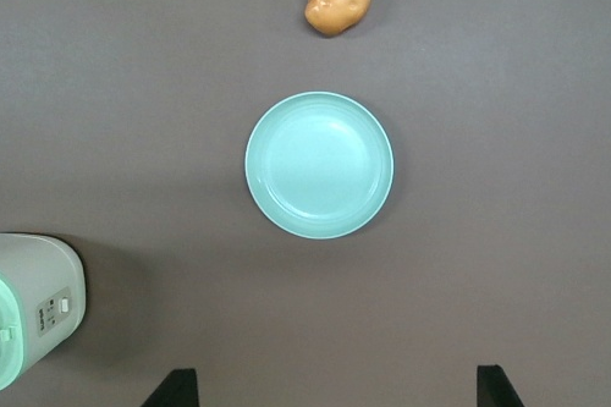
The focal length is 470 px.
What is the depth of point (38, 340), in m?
0.57
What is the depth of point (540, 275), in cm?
69.0
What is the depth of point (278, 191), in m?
0.66
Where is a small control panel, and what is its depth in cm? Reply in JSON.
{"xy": [50, 311], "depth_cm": 58.9}
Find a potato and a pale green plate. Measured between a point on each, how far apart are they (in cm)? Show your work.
Potato: at (337, 0), depth ≈ 56.6 cm
Pale green plate: at (318, 164), depth ≈ 65.0 cm
Offset in the image plane ≈ 19.4 cm
Depth offset = 65.0 - 56.6 = 8.4 cm
Total distance = √(offset in the image plane² + depth offset²) = √(19.4² + 8.4²) = 21.1 cm
